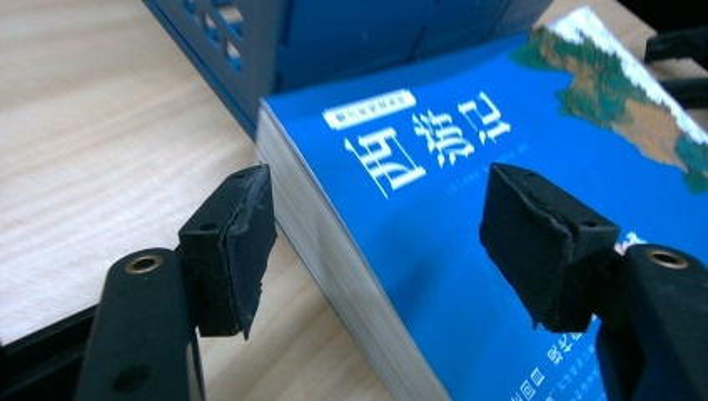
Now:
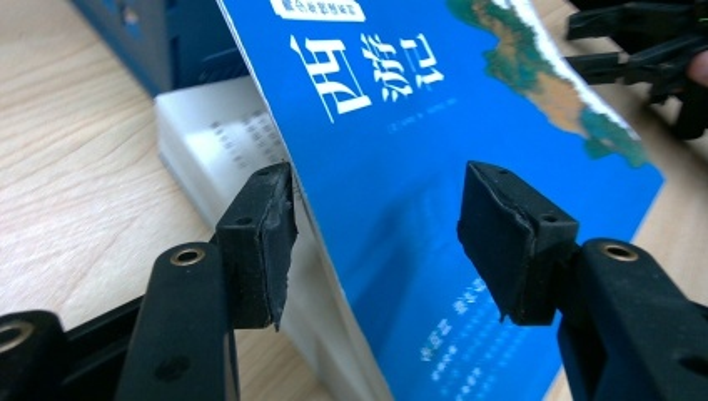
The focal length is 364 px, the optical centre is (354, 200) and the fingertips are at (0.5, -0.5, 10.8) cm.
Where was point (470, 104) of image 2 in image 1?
[544, 146]
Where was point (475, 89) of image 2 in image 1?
[549, 130]
